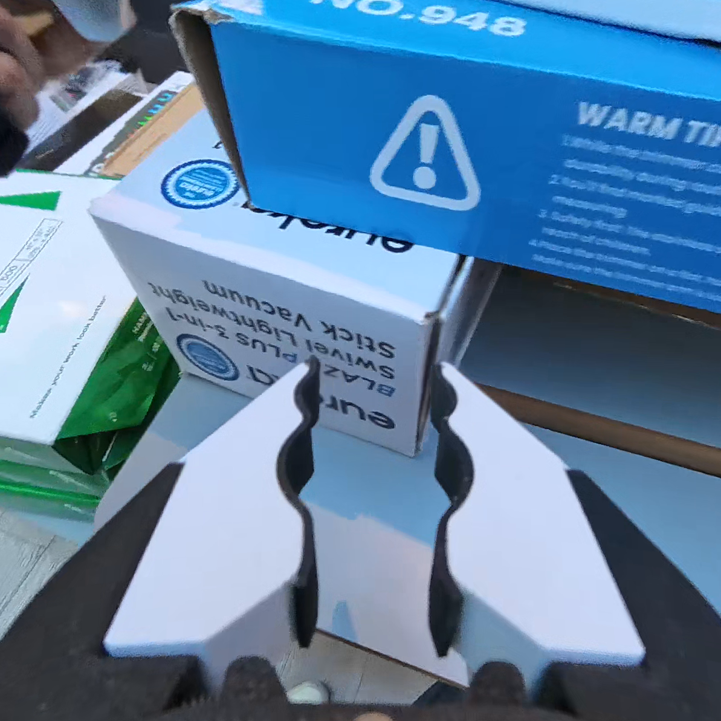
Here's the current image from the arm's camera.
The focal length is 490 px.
(1) Of the point at (359, 168) and the point at (329, 347), which lies nearer to the camera?
Solution: the point at (359, 168)
(2) Of the two, the point at (112, 388) and the point at (306, 382), which is closest to the camera?
Solution: the point at (306, 382)
(3) Tell me how far into the scene the point at (464, 443) sits, measured from the camera.
Solution: 9.8cm
(4) How far apart are the point at (329, 347) and the point at (306, 382) in real space, point to point?
Solution: 11.0cm
(5) Could you check if the point at (433, 77) is closer to the camera than 8cm?
Solution: no
(6) How far from the camera would you say the point at (320, 523) is?
Solution: 27.6cm
(7) Judging from the image, how far is the point at (359, 168) from the point at (320, 523)?
Solution: 18.7cm
